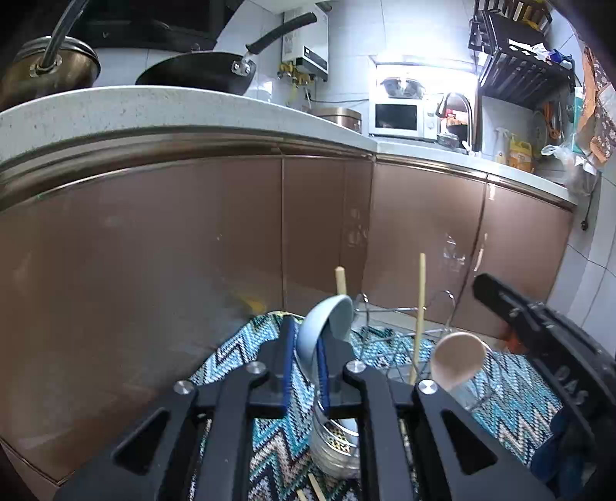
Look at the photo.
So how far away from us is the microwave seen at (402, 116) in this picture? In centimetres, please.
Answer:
Around 110.3 centimetres.
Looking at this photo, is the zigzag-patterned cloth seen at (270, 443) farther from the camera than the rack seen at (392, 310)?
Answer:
No.
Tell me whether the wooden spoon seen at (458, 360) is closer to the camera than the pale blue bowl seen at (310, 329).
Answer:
No.
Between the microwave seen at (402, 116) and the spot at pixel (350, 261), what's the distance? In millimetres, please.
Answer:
Around 975 millimetres.
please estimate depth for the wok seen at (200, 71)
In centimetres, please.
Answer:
Around 34.0 centimetres.
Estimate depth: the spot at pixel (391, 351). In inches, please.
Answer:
Around 12.2 inches.
